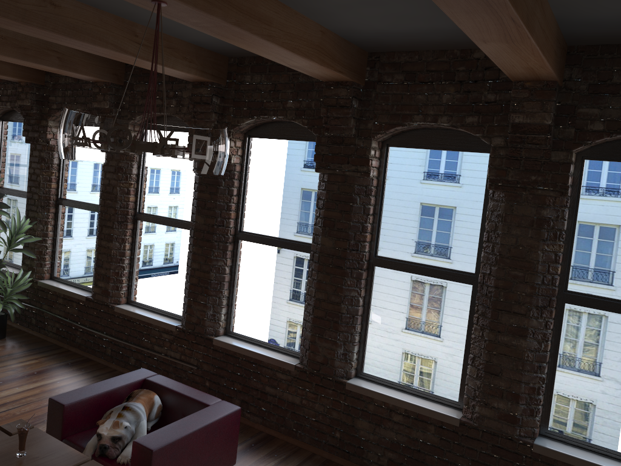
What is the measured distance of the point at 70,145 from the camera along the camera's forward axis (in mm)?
2359

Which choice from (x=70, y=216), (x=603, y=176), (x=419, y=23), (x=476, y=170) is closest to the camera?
(x=419, y=23)

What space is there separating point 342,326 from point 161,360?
2.22 metres

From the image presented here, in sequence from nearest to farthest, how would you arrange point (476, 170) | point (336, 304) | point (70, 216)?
point (476, 170), point (336, 304), point (70, 216)

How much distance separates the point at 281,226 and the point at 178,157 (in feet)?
8.97

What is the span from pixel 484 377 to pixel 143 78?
4.39 meters

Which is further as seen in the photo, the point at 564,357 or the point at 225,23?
the point at 564,357

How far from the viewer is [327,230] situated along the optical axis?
4584mm

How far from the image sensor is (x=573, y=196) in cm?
372

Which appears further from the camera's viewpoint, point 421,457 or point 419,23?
point 421,457

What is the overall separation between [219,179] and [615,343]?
3.54 meters

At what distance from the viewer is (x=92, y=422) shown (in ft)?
13.0

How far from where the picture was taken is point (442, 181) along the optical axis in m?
4.25

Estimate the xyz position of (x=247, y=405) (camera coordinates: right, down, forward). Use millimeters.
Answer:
(-585, 1840, 5008)

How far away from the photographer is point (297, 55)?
350 centimetres

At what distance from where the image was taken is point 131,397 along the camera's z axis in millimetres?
3950

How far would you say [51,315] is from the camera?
656 centimetres

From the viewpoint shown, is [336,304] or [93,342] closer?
[336,304]

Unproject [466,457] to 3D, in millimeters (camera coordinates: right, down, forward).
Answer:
(1143, 1830, 3949)

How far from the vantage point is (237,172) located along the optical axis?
5.23 metres

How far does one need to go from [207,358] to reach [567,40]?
4.12m

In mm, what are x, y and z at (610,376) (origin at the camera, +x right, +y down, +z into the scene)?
(2018, 1132, 3616)

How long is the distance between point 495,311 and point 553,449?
971mm
